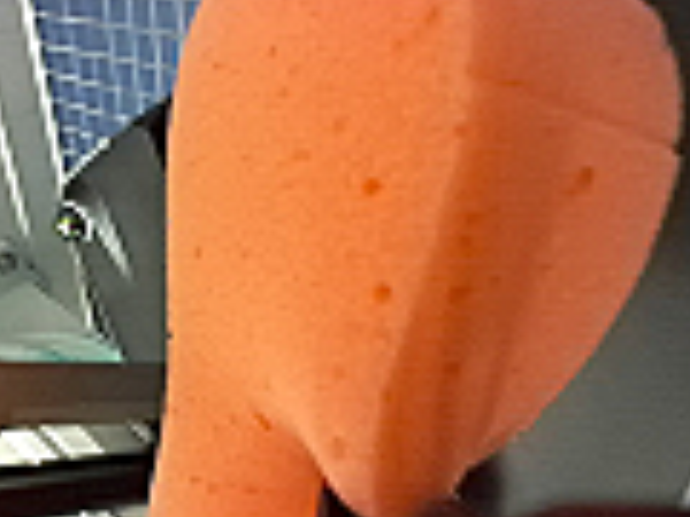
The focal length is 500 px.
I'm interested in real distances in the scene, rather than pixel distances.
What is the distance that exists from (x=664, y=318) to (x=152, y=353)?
0.501 m

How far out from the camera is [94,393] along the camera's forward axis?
22.8cm

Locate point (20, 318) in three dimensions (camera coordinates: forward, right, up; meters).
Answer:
(0.920, -0.644, -0.120)

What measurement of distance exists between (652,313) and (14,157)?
112.8cm

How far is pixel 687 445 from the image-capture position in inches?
12.77

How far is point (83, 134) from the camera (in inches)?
36.94

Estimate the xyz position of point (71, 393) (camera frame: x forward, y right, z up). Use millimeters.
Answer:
(220, -128, -64)

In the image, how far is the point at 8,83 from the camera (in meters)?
0.930

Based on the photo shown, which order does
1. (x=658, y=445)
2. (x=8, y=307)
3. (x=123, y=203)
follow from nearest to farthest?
1. (x=658, y=445)
2. (x=123, y=203)
3. (x=8, y=307)

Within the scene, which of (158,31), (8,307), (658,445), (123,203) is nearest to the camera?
(658,445)

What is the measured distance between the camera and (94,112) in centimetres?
89.2

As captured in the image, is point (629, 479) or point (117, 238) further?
point (117, 238)

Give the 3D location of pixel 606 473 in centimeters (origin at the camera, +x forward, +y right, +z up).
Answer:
(35.9, 17.4, -14.5)

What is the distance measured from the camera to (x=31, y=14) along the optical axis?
857mm

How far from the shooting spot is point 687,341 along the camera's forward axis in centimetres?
30.4

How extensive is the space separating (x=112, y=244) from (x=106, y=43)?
1.463ft

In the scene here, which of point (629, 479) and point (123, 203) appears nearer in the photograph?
point (629, 479)

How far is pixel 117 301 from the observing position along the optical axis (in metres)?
0.591

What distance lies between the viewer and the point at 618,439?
0.346 m

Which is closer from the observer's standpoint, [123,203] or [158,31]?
[123,203]

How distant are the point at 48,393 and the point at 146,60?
27.96 inches

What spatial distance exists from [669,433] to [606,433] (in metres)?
0.034

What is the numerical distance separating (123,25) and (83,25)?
4.05 inches
